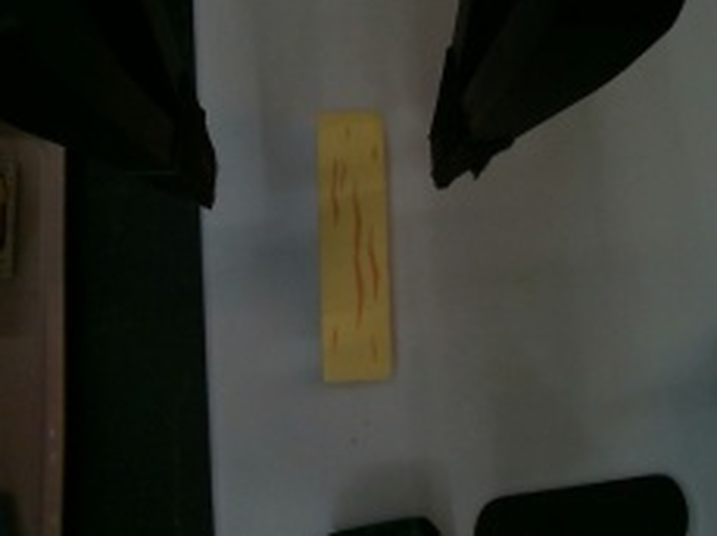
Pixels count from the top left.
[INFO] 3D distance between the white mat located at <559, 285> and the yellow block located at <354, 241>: 8.6 cm
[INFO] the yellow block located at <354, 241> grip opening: 2.8 cm
